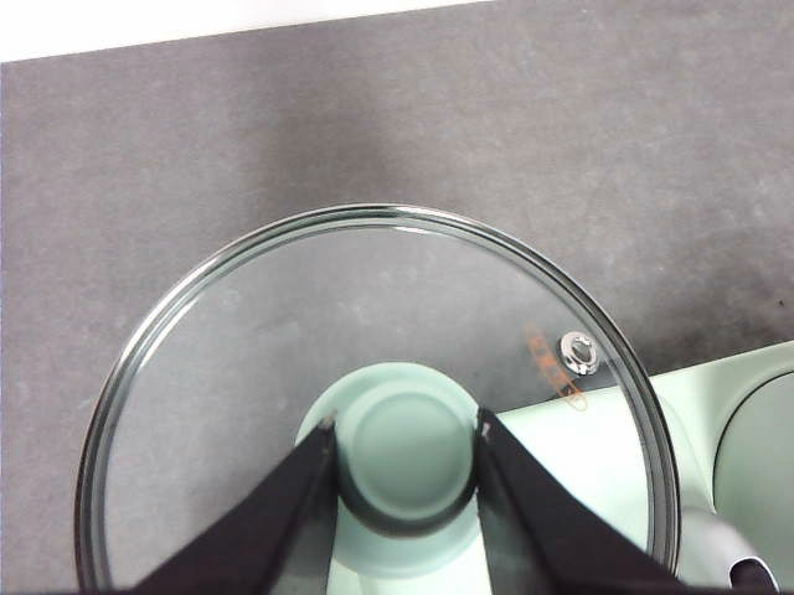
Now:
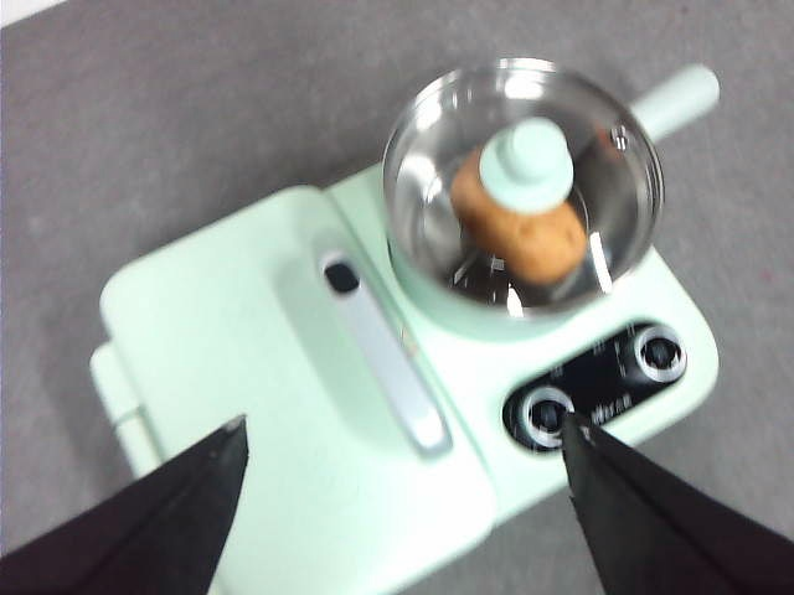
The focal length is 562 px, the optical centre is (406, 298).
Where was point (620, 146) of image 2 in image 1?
out of view
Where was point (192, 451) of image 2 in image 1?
on the gripper
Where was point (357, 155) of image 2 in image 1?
[631, 319]
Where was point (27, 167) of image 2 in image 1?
[226, 220]
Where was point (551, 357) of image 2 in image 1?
out of view
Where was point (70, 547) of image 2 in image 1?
on the gripper
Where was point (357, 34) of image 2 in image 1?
[650, 166]
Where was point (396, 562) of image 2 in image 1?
out of view
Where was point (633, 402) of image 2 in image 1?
out of view
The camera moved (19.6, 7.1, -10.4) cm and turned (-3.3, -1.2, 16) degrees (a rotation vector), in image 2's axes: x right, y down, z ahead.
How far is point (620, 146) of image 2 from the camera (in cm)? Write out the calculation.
Same point in image 1: out of view, so can't triangulate
Estimated depth ≈ 32.1 cm
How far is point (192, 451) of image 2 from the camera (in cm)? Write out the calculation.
Same point in image 1: it moves with the camera, so can't triangulate
Estimated depth ≈ 10.4 cm
